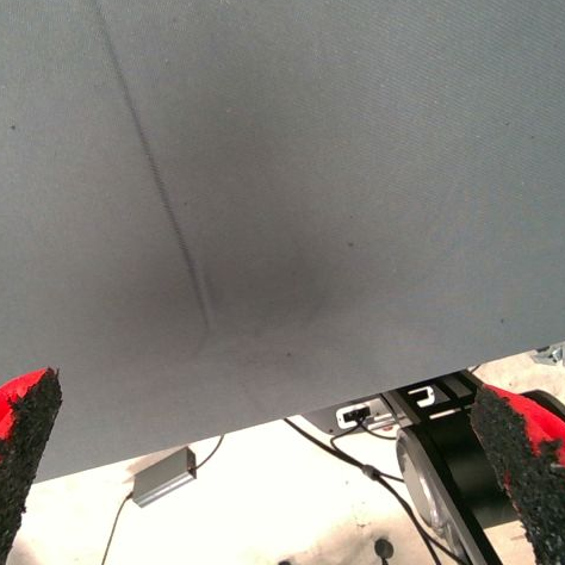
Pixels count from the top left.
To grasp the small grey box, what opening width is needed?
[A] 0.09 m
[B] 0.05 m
A
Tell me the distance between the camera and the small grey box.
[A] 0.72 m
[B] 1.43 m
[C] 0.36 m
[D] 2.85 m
B
